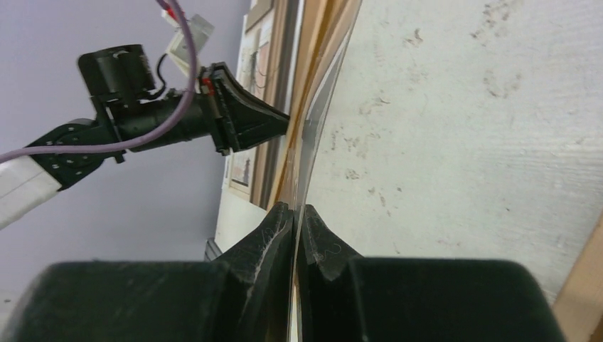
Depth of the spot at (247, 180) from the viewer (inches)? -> 22.2
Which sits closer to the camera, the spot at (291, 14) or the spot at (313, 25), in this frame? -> spot at (313, 25)
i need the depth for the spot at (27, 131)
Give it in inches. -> 22.7
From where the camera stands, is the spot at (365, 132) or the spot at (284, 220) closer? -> spot at (284, 220)
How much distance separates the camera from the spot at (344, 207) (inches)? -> 12.4
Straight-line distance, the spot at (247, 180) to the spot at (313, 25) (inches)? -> 11.2
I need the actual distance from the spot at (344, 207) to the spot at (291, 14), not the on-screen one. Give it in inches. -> 13.0
